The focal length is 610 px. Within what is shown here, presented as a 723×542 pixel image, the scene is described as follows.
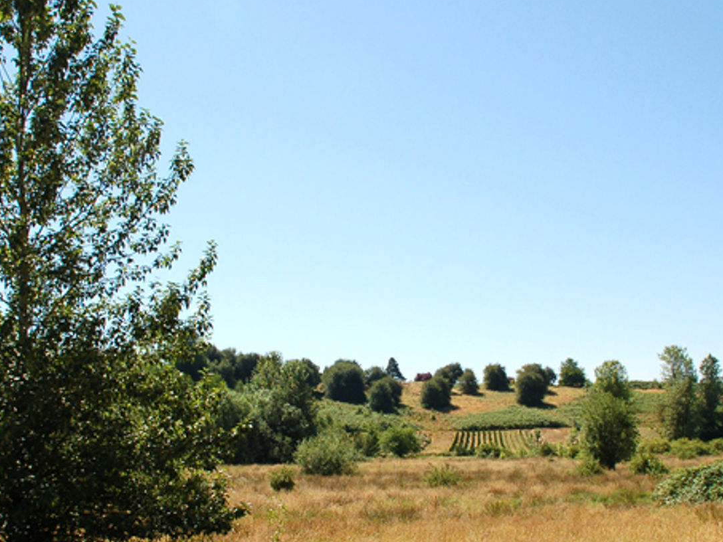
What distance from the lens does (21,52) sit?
9.57 meters

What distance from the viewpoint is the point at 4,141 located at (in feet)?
29.9

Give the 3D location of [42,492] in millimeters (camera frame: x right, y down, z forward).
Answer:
(-4100, 2852, 7794)

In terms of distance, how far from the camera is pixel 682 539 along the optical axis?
10778 mm

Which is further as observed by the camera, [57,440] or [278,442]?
[278,442]

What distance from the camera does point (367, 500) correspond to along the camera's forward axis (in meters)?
23.4

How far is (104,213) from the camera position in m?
9.66

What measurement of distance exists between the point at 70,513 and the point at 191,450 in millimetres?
1826

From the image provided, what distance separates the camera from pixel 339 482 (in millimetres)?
31042

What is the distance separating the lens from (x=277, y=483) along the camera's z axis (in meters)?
28.6

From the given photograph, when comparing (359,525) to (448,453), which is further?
(448,453)

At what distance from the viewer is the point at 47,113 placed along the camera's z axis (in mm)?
9291

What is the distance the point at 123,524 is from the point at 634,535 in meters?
9.83

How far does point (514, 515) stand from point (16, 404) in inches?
594

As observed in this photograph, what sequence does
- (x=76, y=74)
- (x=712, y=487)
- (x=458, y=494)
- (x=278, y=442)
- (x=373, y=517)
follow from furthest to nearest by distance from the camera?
(x=278, y=442) → (x=458, y=494) → (x=712, y=487) → (x=373, y=517) → (x=76, y=74)

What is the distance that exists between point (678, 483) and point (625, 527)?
11.4 meters

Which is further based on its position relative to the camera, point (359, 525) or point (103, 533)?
point (359, 525)

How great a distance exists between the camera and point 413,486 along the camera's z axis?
3005cm

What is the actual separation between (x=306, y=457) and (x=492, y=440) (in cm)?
4619

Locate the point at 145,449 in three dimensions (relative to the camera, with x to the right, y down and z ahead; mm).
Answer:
(-3088, 2562, 8693)

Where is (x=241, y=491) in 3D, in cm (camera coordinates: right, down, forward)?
(-549, 1013, 2776)

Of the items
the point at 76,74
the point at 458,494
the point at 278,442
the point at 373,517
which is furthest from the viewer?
the point at 278,442

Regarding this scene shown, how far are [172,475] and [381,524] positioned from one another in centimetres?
860
